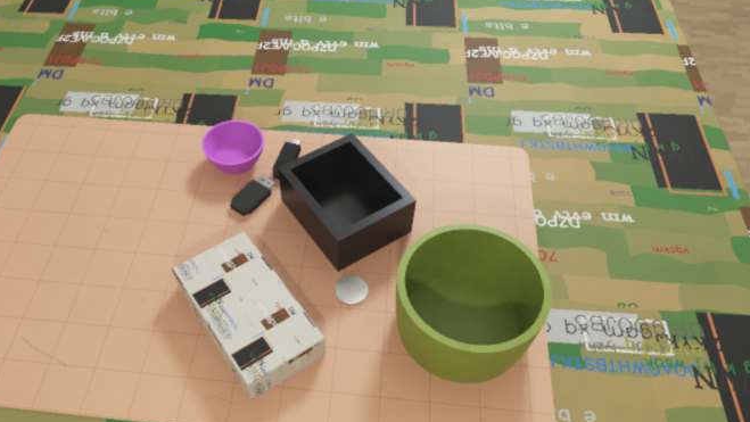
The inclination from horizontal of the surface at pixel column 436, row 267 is 83°.
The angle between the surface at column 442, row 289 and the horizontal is 0°.
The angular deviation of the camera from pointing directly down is 39°.
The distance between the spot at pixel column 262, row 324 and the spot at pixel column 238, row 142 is 19.2cm.
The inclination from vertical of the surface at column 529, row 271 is 1°.
